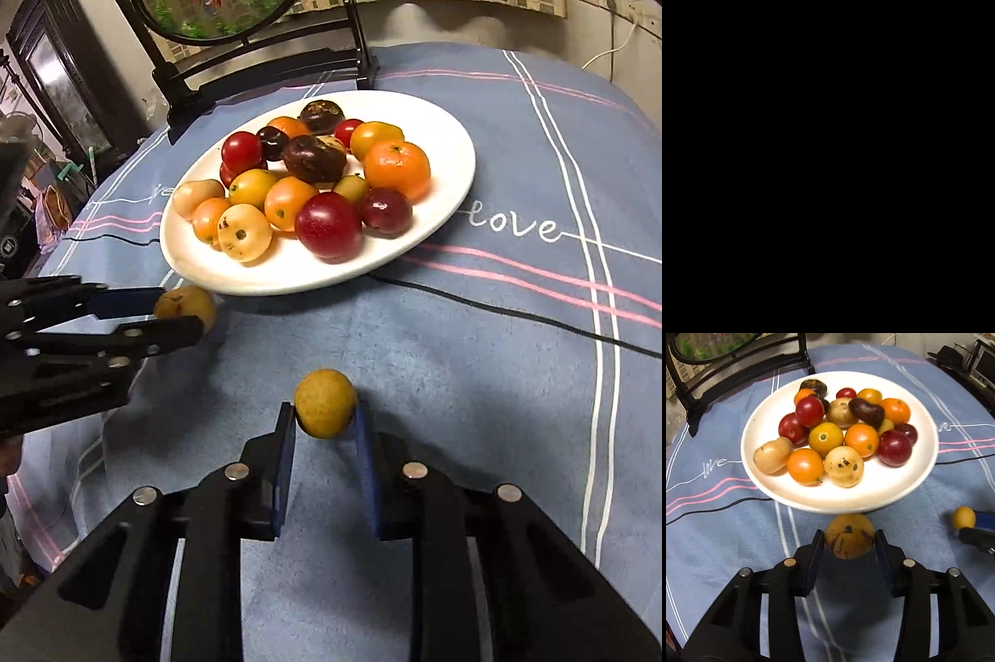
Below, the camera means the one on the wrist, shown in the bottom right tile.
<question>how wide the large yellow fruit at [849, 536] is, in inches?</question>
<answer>1.5 inches</answer>
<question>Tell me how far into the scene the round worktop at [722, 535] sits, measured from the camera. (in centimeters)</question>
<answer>13.6 centimeters</answer>
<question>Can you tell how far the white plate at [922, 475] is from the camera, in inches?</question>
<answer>5.5 inches</answer>
